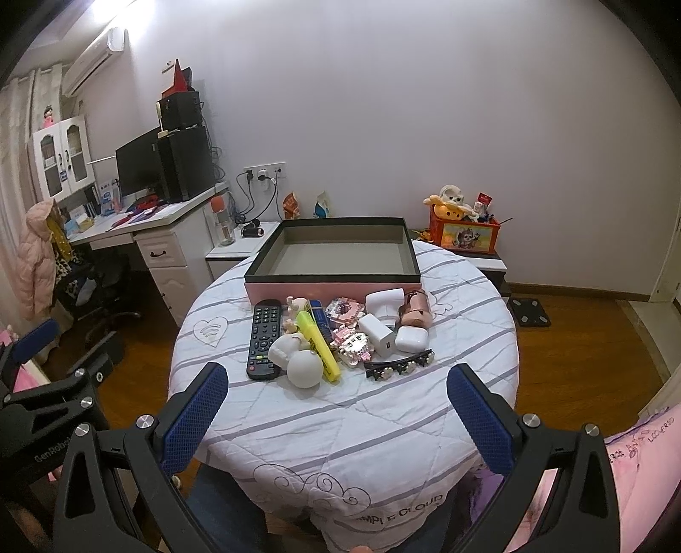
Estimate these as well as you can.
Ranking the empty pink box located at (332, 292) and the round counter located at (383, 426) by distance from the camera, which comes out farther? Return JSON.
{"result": "empty pink box"}

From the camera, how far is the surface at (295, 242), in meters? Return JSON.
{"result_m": 0.612}

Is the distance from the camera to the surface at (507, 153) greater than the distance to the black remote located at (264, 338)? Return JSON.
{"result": true}

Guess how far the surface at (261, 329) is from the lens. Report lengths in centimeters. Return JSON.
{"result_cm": 37.7}

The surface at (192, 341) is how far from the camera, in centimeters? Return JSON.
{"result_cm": 37.4}

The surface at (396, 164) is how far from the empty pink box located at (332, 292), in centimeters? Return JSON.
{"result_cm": 106.8}

